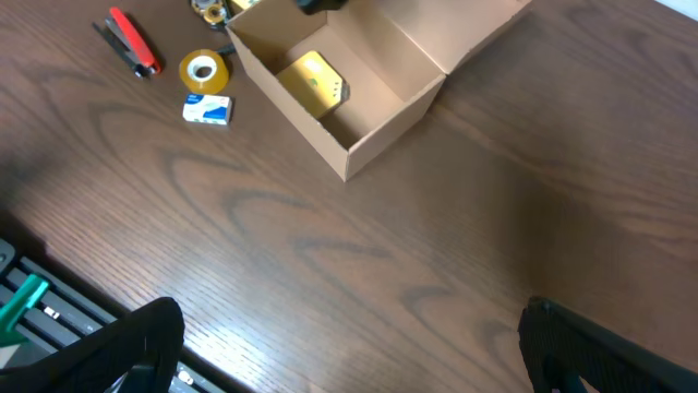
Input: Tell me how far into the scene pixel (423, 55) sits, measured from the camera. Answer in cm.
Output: It's roughly 36.9 cm from the lens.
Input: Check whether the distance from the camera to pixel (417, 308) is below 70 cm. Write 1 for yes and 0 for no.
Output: 1
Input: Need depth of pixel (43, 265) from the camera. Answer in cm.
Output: 39.1 cm, roughly.
